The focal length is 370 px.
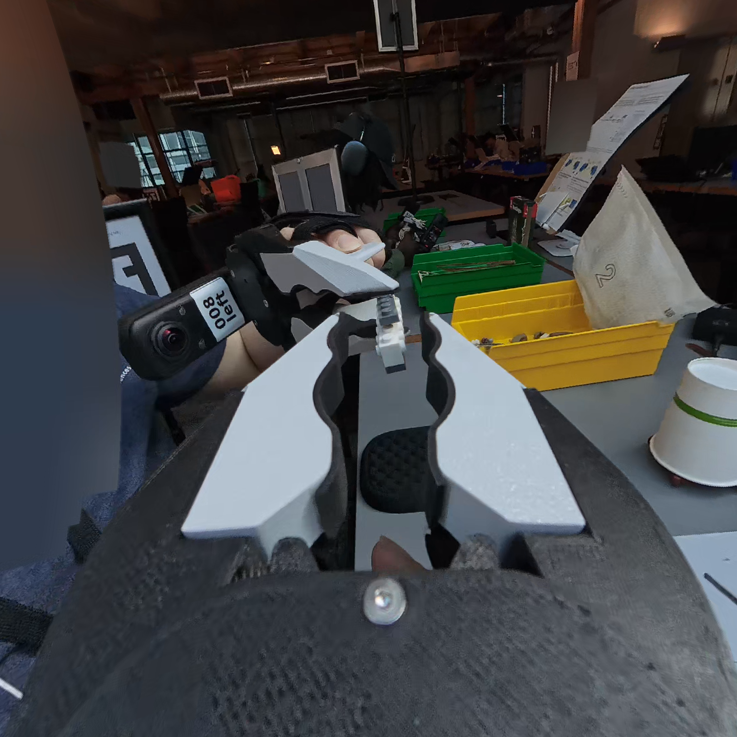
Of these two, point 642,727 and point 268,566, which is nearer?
point 642,727

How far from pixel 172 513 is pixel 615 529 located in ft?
0.25

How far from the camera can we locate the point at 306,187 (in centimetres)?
72.4

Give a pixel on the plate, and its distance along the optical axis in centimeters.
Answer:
[391,337], 14.2 centimeters

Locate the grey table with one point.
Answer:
(591, 429)

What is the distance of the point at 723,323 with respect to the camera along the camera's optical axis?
0.59 meters

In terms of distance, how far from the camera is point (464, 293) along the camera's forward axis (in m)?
0.83

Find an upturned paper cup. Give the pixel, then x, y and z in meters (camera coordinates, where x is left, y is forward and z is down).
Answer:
(709, 424), at (-0.340, 0.347, 0.055)

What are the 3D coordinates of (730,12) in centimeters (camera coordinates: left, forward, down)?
(-441.2, 390.6, -433.4)

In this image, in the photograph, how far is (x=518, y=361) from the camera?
1.735 ft

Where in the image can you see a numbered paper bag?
(624,269)

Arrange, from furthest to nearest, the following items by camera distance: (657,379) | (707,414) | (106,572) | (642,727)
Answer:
(657,379), (707,414), (106,572), (642,727)

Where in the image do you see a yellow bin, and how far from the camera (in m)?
(558, 344), 0.511 m

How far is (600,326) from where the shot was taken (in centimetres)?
60.4

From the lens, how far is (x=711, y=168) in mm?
1975

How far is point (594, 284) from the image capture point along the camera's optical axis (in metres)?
0.60

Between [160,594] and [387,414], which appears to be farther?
[387,414]

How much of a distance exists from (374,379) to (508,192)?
15.789 ft

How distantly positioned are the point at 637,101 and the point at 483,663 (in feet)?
4.61

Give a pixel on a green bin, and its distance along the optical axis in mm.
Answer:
(473, 273), 796 mm

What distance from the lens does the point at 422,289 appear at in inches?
32.34

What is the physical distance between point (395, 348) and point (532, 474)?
7.8cm

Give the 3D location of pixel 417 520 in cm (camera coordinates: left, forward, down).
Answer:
(-5.6, 41.6, 16.7)
